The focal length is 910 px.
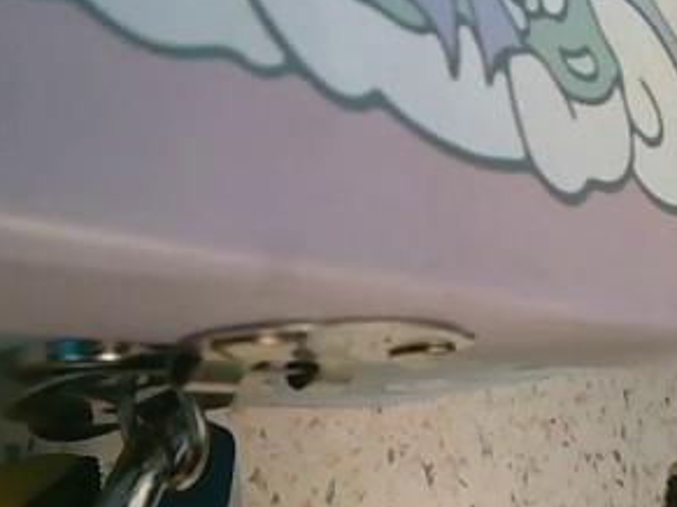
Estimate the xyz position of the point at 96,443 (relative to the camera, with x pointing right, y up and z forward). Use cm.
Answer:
(-3.0, -2.3, 11.4)

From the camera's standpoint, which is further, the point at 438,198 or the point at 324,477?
the point at 324,477

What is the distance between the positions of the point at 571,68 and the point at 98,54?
4.1cm

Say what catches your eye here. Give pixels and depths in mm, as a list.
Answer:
- tin (203, 82): 42 mm

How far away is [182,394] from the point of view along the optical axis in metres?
0.07

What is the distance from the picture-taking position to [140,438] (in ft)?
0.24

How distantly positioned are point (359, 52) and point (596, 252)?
24mm

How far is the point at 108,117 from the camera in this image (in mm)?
39

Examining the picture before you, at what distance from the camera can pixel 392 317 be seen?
5.6cm

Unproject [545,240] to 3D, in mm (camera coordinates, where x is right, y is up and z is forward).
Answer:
(14, 1, 59)

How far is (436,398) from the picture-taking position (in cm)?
16.6

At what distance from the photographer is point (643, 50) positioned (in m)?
0.08

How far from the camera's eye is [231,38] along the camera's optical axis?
0.145 feet

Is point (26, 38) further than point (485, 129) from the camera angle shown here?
No

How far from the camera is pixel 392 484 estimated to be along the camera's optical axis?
0.15 metres

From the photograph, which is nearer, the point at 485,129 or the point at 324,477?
the point at 485,129
